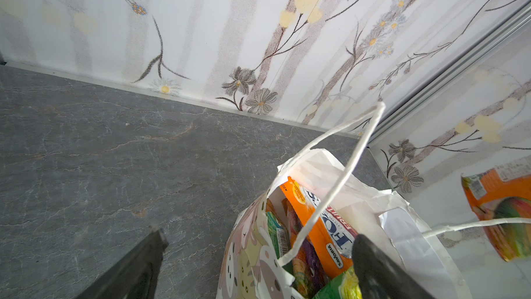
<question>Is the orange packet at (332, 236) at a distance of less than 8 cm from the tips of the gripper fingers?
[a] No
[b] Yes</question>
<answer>[a]</answer>
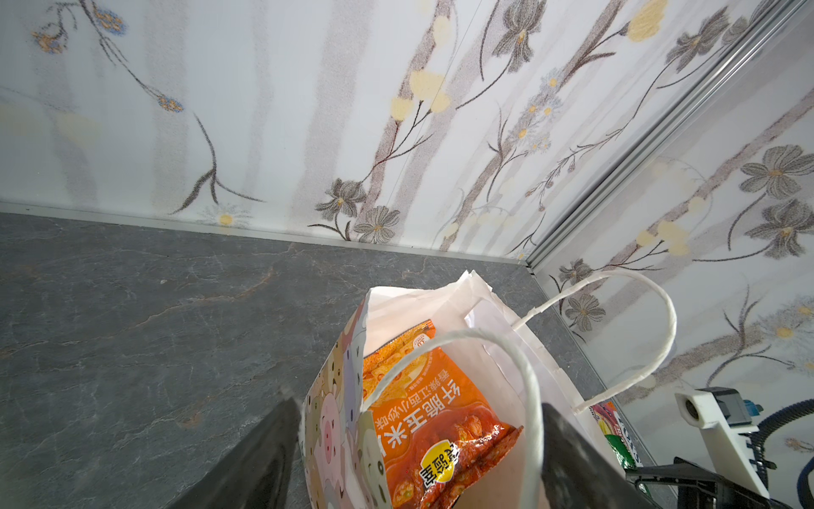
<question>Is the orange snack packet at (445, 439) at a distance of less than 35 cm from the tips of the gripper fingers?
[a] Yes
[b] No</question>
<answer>[a]</answer>
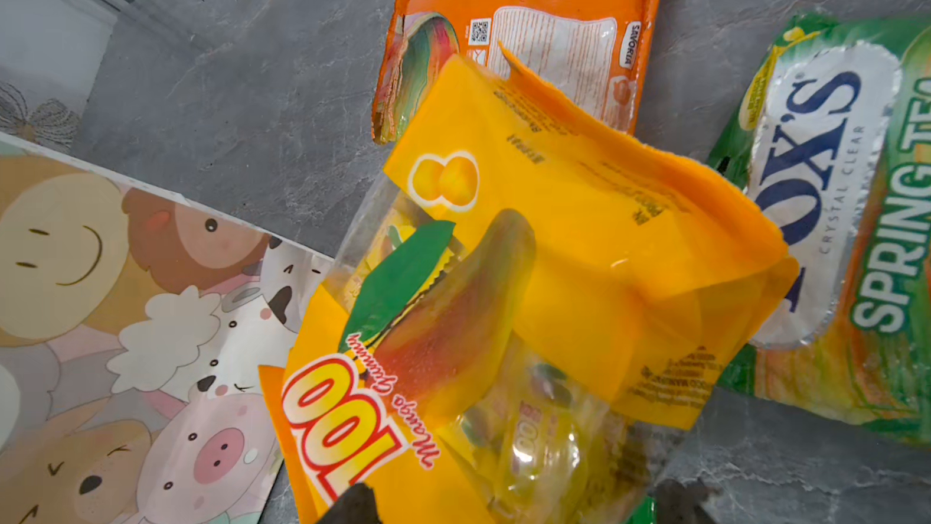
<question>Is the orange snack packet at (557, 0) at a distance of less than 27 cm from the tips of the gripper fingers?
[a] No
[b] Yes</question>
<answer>[b]</answer>
